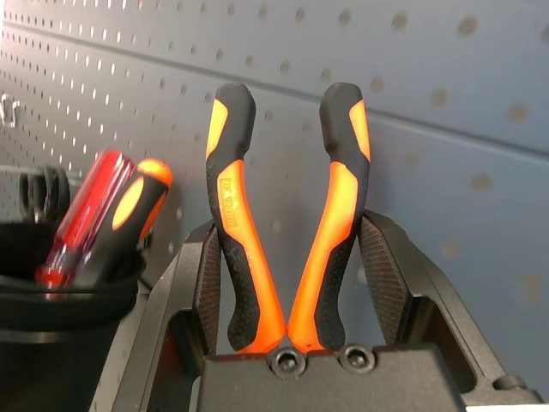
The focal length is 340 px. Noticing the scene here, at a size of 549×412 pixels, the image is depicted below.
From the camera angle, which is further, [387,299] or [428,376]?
[387,299]

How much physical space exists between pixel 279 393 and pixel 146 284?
212 millimetres

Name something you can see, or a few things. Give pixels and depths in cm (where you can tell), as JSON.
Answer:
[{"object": "orange-and-black needle-nose pliers", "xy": [337, 206]}, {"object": "pegboard", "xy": [480, 112], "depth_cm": 11.5}, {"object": "black cup", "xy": [69, 300], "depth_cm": 17.1}]

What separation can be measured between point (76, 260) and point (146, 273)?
0.069m

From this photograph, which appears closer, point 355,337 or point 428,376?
point 428,376

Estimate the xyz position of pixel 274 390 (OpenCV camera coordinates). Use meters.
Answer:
(0.001, 0.035, 0.063)

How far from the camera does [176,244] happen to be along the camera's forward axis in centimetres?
22.6

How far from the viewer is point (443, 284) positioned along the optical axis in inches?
3.56

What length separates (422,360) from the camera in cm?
6.6

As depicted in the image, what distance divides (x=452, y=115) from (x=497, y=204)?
35 millimetres

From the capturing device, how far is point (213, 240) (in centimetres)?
12.1

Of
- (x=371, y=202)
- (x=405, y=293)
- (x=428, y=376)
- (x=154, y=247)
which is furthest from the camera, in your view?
(x=154, y=247)

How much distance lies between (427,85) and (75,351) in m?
0.216

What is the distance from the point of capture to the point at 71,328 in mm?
178

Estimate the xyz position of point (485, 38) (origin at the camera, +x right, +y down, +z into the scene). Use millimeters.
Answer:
(73, -57, 113)

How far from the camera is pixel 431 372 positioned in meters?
0.064

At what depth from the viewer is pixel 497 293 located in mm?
113

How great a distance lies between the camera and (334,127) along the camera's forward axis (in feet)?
0.401
